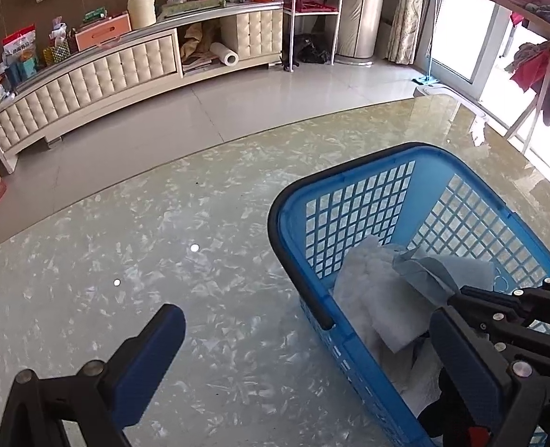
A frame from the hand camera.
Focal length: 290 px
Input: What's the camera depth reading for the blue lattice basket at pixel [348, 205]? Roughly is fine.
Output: The estimated depth of the blue lattice basket at pixel [348, 205] from the camera is 22 centimeters.
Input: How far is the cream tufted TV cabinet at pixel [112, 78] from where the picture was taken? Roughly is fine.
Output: Relative to the camera, the cream tufted TV cabinet at pixel [112, 78] sits at a depth of 112 centimeters.
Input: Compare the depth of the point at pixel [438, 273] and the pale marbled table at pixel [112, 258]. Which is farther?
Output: Comparing how far the point at pixel [438, 273] and the pale marbled table at pixel [112, 258] are from the camera, the farther is the pale marbled table.
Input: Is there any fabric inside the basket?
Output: Yes, there is pale fabric inside the basket.
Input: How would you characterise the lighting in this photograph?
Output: The scene is well lit, with bright light at the upper right and reflections on the glossy tabletop.
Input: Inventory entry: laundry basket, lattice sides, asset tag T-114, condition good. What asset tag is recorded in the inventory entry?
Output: T-114
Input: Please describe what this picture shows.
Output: A black gripper is positioned at a blue lattice basket holding pale fabric on a marbled table, with a cream tufted cabinet standing on a tiled floor in the background.
